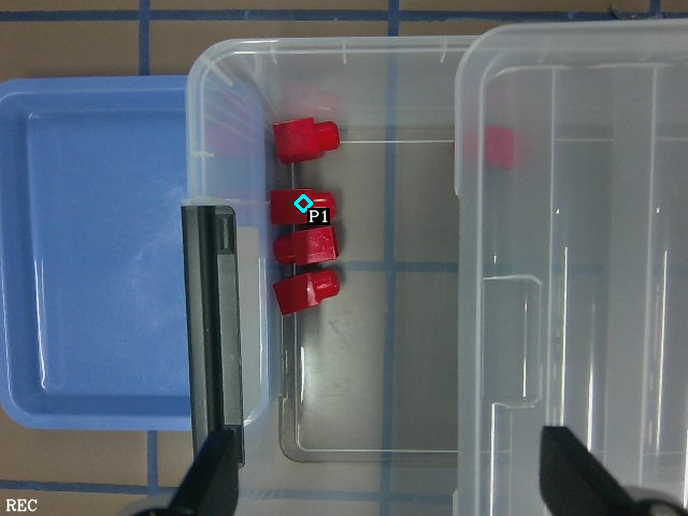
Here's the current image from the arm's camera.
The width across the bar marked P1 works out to 3.0 cm.
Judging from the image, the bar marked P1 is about 5.8 cm long.
